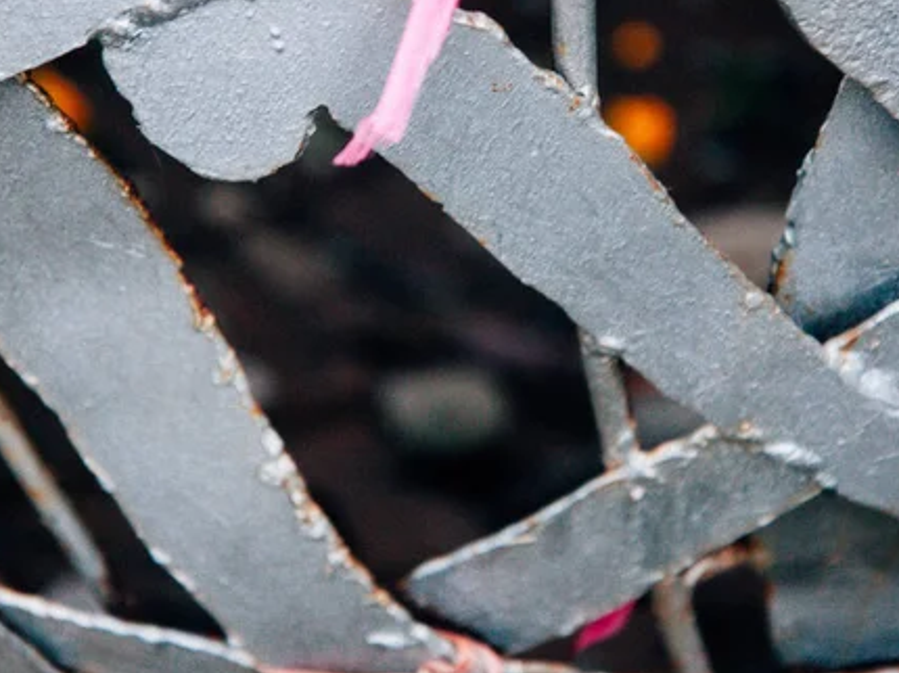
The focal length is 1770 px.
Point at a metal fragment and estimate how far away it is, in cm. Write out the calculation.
Location: (607, 540)
Endpoints: (427, 607), (803, 469)
Size in the image = √((803 − 427)² + (607 − 469)²) = 401 px
Physical size ≈ 10.2 cm
Distance from the camera = focal length × physical size ÷ size in the image = 1770 × 10.2 ÷ 401 = 45.0 cm
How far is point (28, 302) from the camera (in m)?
0.423
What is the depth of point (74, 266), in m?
0.416
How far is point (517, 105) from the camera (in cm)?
38.4
